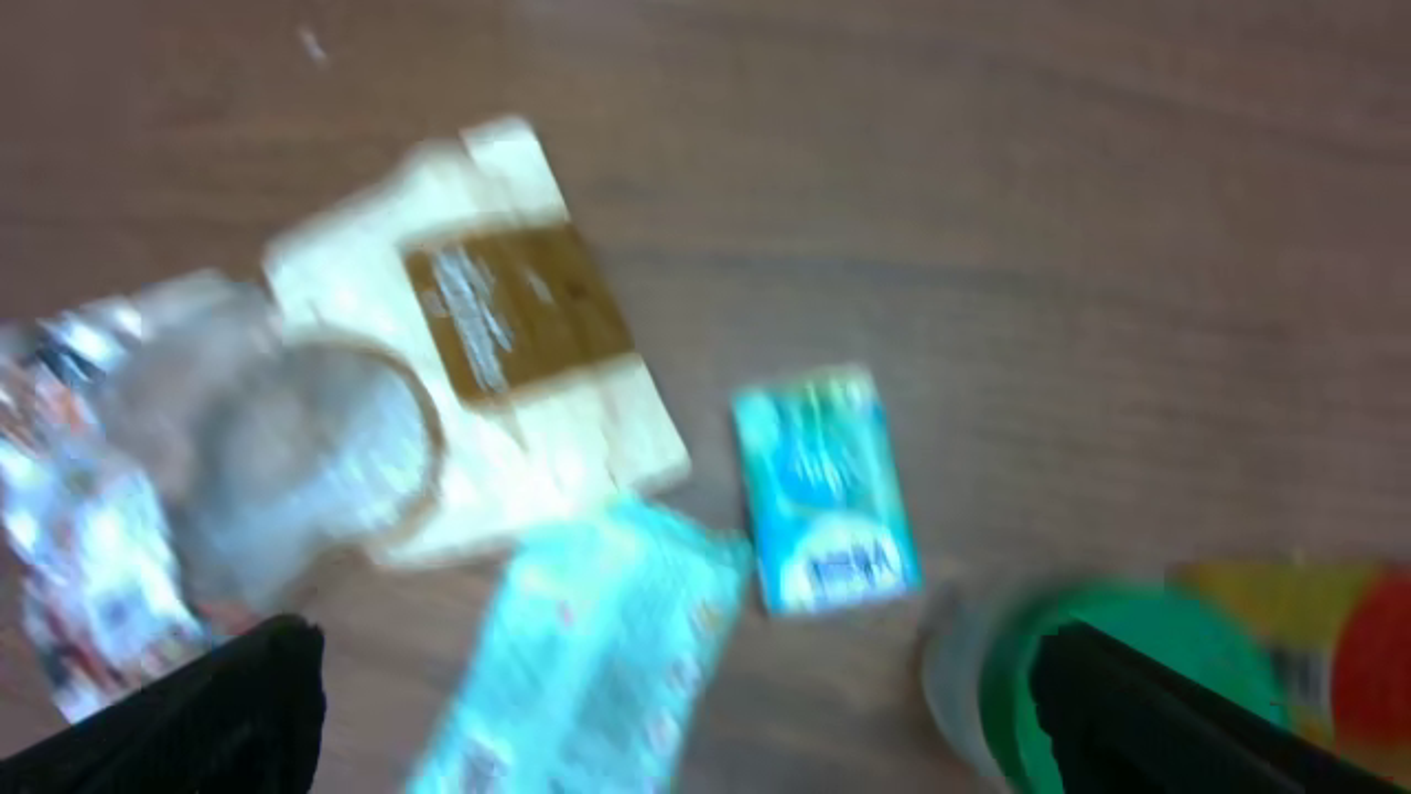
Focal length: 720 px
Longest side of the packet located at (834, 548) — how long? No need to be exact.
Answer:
8 cm
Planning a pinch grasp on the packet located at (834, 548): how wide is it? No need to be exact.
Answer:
5 cm
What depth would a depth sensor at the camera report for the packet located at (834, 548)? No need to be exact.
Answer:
23 cm
